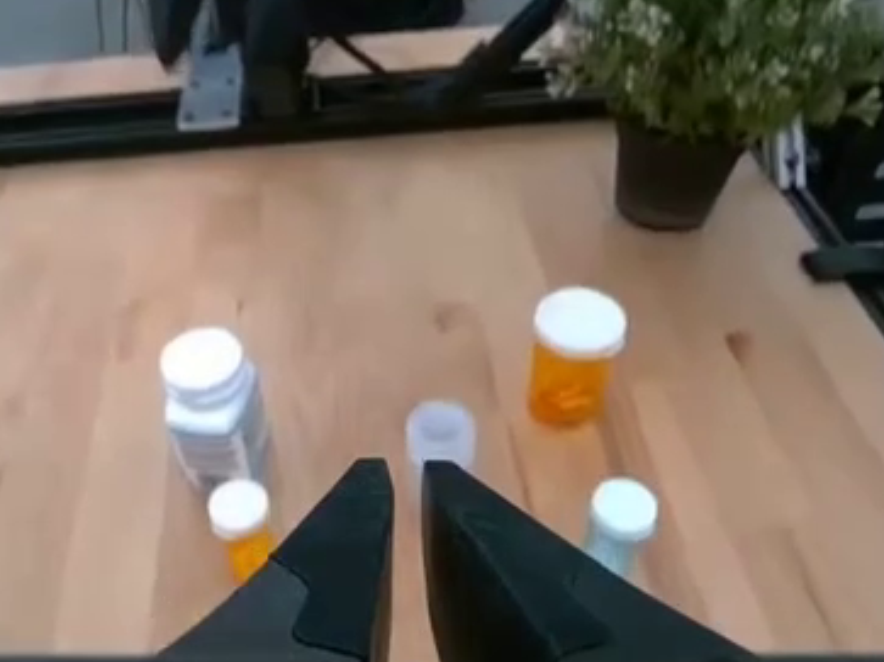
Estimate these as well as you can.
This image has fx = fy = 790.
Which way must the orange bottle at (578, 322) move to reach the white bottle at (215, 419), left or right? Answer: Left.
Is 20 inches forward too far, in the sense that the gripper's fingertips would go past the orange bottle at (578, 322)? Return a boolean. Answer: True
